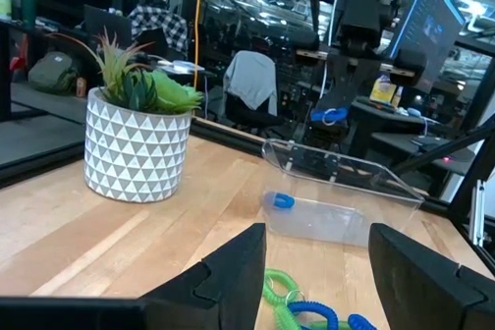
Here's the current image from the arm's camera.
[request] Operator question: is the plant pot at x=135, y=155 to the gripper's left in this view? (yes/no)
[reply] yes
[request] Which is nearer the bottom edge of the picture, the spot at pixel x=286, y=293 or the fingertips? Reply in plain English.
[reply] The spot at pixel x=286, y=293 is closer to the bottom edge than the fingertips.
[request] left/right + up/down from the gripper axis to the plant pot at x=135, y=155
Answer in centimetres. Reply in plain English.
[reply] Aligning the claw with the plant pot at x=135, y=155 in the gripper's frame takes 19.9 cm left and 5.3 cm down.
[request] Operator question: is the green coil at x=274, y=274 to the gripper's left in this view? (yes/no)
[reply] yes
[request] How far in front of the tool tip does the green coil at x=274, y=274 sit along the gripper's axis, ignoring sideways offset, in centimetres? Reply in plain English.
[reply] Measured along the approach axis, the fingertips are short of the green coil at x=274, y=274 by 21.4 cm.
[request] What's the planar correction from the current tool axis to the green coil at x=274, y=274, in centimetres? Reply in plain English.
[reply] To center the green coil at x=274, y=274 on the tool axis, the gripper moves 2.1 cm left and 17.4 cm down.
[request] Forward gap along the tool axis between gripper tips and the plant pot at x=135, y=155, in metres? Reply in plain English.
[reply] Moving straight along its axis, the tool tip reaches the level of the plant pot at x=135, y=155 after 0.292 m.
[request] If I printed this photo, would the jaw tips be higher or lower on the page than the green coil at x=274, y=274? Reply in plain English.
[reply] The jaw tips are higher in the photo.
